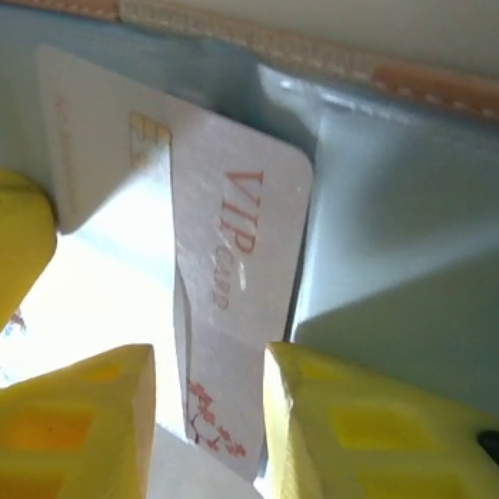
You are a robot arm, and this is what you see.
[request] Give the fingertip-relative position of the white VIP credit card at [188, 195], gripper frame.
[reply] Roughly 0cm left, 3cm up and 1cm forward.
[request] How much should the hand move in the plane normal to the approach direction to point right at the card holder at [483, 256]?
[reply] The offset is 3cm right and 3cm up.
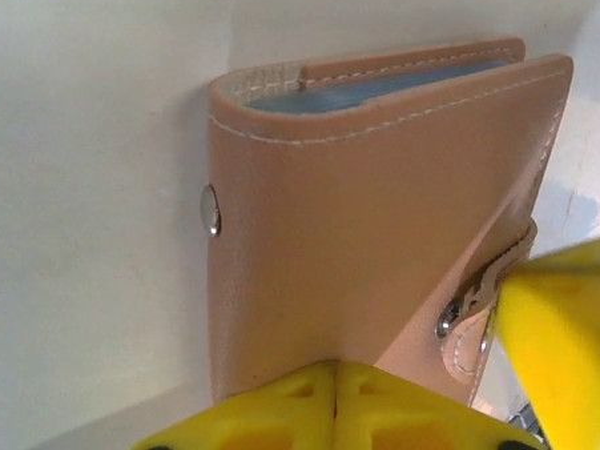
[request] Give the fingertip-relative position of the tan card holder at [369, 213], gripper frame.
[reply] Roughly 0cm right, 4cm up and 0cm back.
